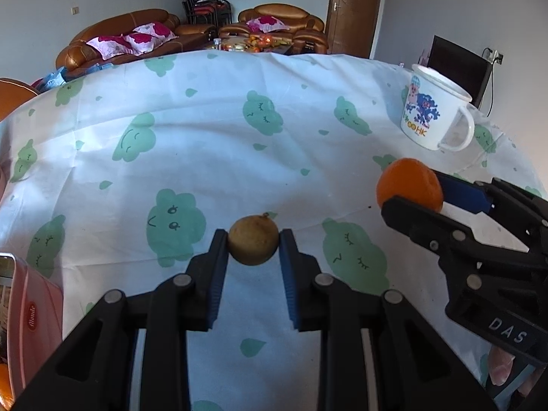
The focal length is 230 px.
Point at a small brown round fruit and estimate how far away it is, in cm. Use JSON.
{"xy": [252, 240], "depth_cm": 10.4}
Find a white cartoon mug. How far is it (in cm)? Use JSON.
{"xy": [435, 108], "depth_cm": 21.2}
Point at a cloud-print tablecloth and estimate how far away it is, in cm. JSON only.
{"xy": [199, 154], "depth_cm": 21.0}
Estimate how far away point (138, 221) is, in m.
0.155
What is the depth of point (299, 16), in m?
2.869
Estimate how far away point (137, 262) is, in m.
0.132
